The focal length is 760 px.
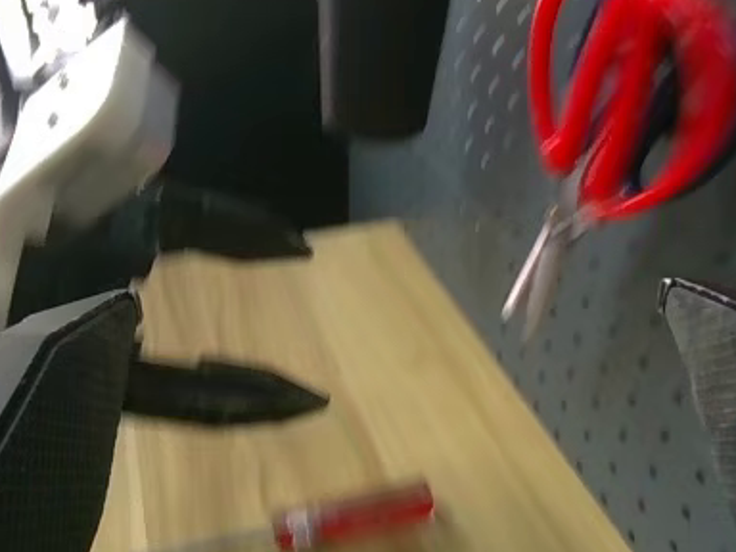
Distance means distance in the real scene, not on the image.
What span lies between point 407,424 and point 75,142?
0.292 metres

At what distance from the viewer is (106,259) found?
24.2cm

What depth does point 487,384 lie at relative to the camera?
1.534 ft

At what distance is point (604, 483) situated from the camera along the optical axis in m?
0.391

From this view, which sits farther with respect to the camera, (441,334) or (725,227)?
(441,334)

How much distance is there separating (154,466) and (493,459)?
185mm

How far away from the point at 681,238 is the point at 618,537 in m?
0.163

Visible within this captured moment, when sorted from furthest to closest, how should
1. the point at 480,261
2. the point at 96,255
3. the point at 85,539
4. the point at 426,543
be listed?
1. the point at 480,261
2. the point at 426,543
3. the point at 96,255
4. the point at 85,539

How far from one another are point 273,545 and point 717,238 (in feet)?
0.805

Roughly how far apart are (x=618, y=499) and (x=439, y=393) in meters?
0.120

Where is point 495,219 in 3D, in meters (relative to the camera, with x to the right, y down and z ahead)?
(0.078, -0.035, 0.470)

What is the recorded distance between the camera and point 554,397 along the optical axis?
425mm

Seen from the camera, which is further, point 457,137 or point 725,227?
point 457,137

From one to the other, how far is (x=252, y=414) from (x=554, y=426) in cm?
22.4

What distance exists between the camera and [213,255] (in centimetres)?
28.2

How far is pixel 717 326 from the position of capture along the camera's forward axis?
9.6 cm

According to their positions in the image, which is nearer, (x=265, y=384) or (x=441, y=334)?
(x=265, y=384)

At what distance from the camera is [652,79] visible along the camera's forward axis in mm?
266

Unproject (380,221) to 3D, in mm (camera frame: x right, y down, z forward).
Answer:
(11, -49, 675)

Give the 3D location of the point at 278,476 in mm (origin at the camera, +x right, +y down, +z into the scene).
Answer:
(-48, 108, 408)

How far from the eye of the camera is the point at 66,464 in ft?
0.258

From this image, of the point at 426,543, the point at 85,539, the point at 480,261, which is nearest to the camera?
the point at 85,539

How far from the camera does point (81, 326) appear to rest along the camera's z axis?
0.285 ft
